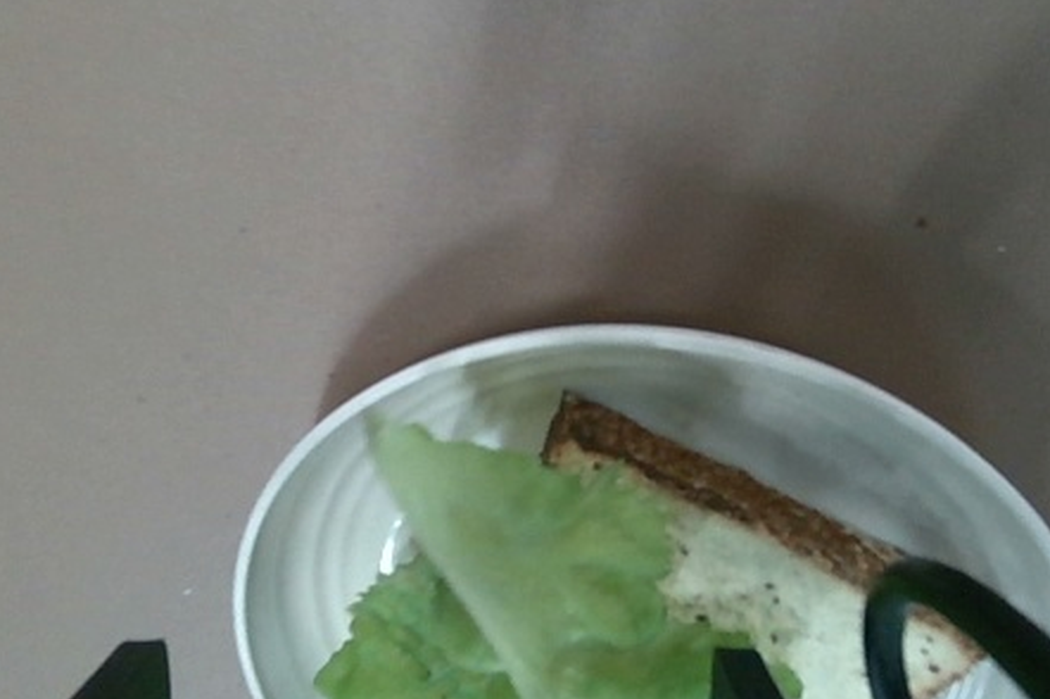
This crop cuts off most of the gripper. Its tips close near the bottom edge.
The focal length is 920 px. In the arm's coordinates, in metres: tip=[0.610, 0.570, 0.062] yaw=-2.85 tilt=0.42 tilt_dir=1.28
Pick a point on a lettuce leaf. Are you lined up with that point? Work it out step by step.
Lettuce leaf: pixel (526, 674)
Where the gripper would land: (468, 614)
Gap right in the picture ≈ 0.013 m
Gap up in the picture ≈ -0.007 m
Picture right, in the arm's axes = (cos(yaw), sin(yaw)) = (cos(-2.85), sin(-2.85)) = (-0.958, -0.287)
Picture up, in the arm's axes = (-sin(yaw), cos(yaw)) = (0.287, -0.958)
Move = gap right * picture right + gap up * picture up = 0.013 * (-0.958, -0.287) + (-0.007) * (0.287, -0.958) = (-0.014, 0.003) m
New position = tip + move = (0.610, 0.570) + (-0.014, 0.003) = (0.596, 0.573) m
Length of the move = sqrt((-0.014)^2 + 0.003^2) = 0.014 m
Lined up (within 0.02 m)? 0.014 < 0.02, so yes
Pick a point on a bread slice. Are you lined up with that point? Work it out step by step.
Bread slice: pixel (789, 555)
Where the gripper would land: (468, 614)
Gap right in the picture ≈ 0.062 m
Gap up in the picture ≈ -0.007 m, ignoring height (the point only appears above the landing spot because of the viewpoint)
Picture right, in the arm's axes = (cos(yaw), sin(yaw)) = (cos(-2.85), sin(-2.85)) = (-0.958, -0.287)
Picture up, in the arm's axes = (-sin(yaw), cos(yaw)) = (0.287, -0.958)
Move = gap right * picture right + gap up * picture up = 0.062 * (-0.958, -0.287) + (-0.007) * (0.287, -0.958) = (-0.061, -0.011) m
New position = tip + move = (0.610, 0.570) + (-0.061, -0.011) = (0.549, 0.559) m
Length of the move = sqrt((-0.061)^2 + (-0.011)^2) = 0.062 m
Lined up (within 0.02 m)? 0.062 >= 0.02, so no
